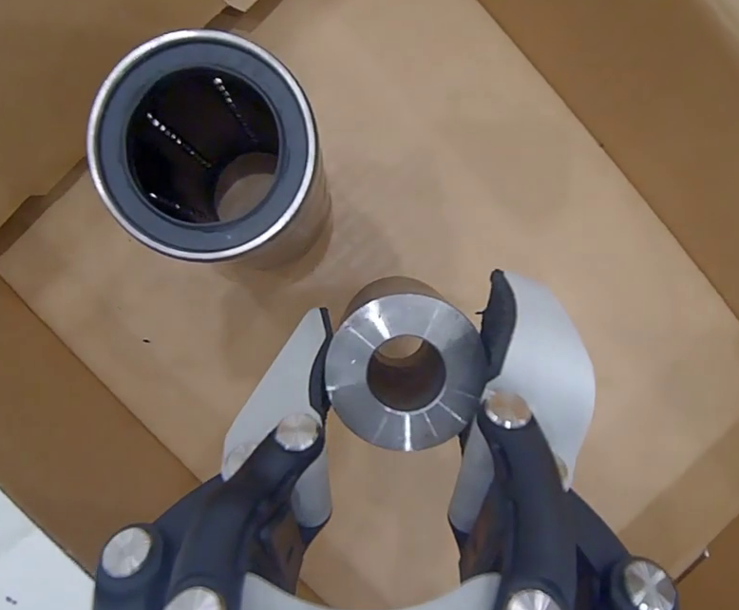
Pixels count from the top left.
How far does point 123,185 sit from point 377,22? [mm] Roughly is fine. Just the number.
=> 111
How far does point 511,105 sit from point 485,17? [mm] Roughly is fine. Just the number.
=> 32
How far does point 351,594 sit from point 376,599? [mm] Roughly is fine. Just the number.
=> 10
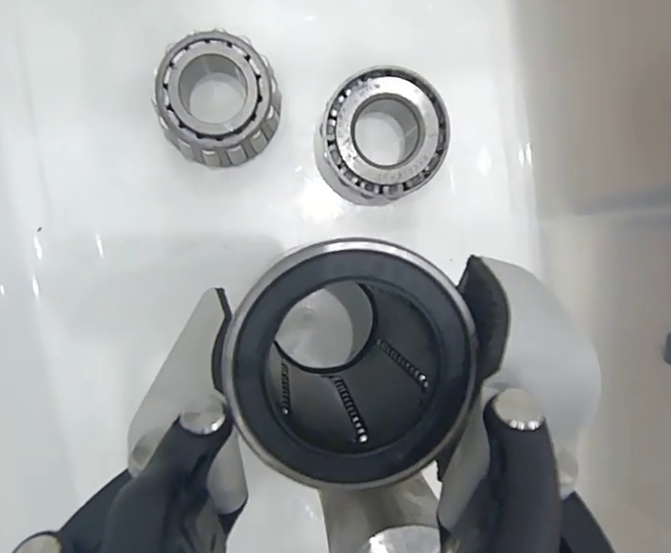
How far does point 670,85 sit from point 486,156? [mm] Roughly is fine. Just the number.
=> 59
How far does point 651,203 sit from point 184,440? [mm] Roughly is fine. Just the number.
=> 122
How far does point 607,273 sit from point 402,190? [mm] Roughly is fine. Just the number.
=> 66
